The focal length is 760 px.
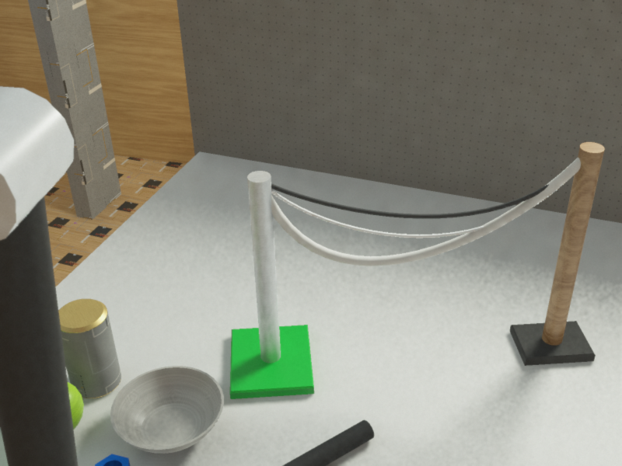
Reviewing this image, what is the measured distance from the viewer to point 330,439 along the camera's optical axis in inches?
35.73

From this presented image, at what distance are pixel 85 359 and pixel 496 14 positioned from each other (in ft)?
2.665

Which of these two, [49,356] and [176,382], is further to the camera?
[176,382]

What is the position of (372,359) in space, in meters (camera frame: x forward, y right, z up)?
(1.052, 0.086, -0.176)

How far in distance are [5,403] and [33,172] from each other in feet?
0.528

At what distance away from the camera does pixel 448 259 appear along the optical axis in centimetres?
124.5

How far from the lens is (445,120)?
4.404 feet

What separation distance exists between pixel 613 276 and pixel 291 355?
0.539 meters

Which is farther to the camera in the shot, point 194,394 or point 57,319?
point 194,394

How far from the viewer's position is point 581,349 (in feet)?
3.415

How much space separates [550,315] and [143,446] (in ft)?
1.821

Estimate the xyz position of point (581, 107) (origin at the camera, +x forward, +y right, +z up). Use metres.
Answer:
(1.243, 0.442, 0.205)

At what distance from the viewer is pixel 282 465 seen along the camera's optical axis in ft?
2.882

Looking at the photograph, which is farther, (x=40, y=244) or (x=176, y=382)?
(x=176, y=382)

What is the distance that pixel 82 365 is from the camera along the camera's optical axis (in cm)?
96.3

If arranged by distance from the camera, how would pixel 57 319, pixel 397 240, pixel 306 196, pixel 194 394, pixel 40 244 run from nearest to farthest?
pixel 40 244, pixel 57 319, pixel 306 196, pixel 194 394, pixel 397 240

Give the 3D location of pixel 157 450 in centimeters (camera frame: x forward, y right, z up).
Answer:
(87.9, -17.8, -25.1)

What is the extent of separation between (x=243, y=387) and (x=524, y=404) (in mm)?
364

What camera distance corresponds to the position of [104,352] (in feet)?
3.181

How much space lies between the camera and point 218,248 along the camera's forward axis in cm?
128.5

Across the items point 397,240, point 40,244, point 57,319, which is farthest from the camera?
point 397,240

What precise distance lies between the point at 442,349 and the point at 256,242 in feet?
1.072

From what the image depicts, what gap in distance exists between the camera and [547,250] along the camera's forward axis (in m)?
1.261
